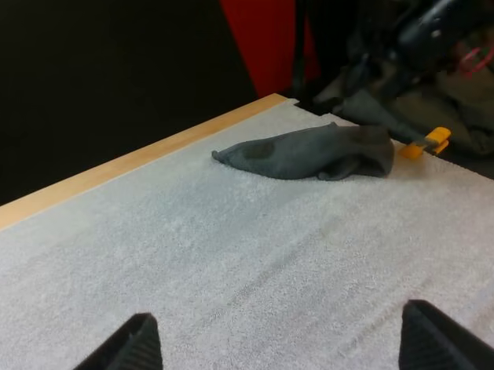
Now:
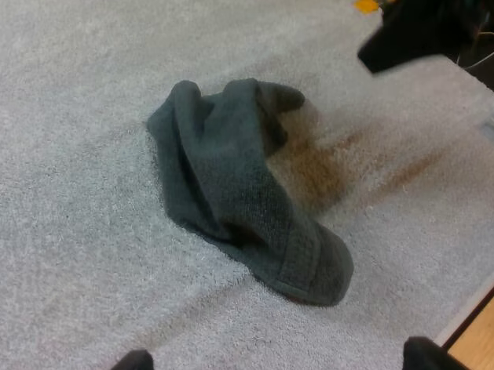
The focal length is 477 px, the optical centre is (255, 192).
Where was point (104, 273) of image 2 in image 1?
out of view
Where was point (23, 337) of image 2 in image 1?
out of view
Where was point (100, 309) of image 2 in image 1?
out of view
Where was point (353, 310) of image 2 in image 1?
out of view
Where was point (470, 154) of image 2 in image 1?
out of view
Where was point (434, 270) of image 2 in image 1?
out of view
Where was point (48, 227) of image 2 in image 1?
out of view
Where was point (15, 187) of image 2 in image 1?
out of view
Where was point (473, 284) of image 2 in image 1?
out of view
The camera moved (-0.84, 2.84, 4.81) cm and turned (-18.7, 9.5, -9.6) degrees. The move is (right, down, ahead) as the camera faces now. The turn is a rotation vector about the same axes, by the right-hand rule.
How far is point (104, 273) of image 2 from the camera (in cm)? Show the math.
Same point in image 1: out of view, so can't triangulate
Depth by eye ≈ 33.9 cm
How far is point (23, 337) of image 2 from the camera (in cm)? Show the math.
Same point in image 1: out of view, so can't triangulate
Depth by eye ≈ 30.3 cm
